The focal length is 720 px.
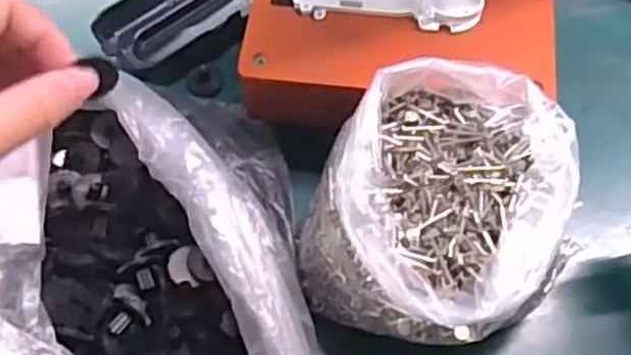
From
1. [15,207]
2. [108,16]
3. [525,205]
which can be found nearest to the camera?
[525,205]

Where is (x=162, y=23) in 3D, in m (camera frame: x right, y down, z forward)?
(-0.090, -0.091, 0.428)

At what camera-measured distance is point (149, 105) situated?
33.0 cm

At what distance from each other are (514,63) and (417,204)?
9.5 centimetres

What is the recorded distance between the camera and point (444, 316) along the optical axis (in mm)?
258

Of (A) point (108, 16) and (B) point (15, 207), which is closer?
(B) point (15, 207)

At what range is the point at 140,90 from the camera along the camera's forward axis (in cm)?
33.2

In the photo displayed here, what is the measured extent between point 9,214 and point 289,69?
137 millimetres

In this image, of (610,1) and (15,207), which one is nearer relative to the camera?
(15,207)

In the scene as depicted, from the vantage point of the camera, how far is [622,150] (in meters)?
0.399

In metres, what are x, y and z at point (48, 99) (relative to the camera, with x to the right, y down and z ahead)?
(-0.094, -0.028, 0.264)

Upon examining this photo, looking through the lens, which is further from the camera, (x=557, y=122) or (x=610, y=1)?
(x=610, y=1)

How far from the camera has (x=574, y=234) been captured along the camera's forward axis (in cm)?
37.8

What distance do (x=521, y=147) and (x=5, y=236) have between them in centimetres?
22.1

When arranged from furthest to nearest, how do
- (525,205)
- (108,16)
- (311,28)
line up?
(108,16)
(311,28)
(525,205)

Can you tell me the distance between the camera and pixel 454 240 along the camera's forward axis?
287mm

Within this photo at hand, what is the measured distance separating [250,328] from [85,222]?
0.312 feet

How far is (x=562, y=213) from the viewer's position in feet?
0.954

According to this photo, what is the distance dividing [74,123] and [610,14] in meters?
0.314

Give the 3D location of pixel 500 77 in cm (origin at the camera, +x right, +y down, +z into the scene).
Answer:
(8.2, -4.4, 31.3)

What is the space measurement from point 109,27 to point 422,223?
0.738ft

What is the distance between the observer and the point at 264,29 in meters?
0.351

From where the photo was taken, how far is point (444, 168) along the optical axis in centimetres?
30.6
